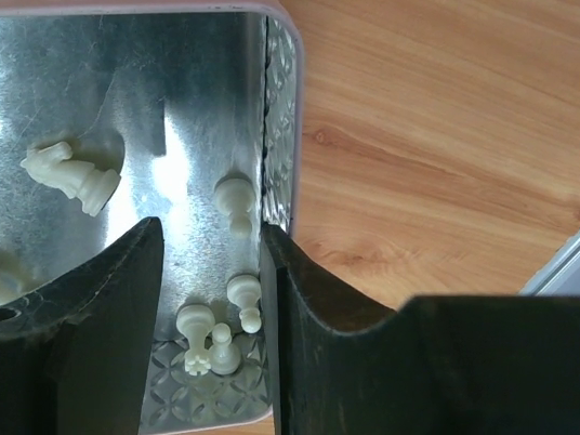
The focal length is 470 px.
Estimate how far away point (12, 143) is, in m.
0.160
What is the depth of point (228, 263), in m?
0.201
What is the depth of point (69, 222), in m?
0.180
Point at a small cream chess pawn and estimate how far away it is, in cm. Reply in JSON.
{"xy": [224, 351], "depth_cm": 20.3}
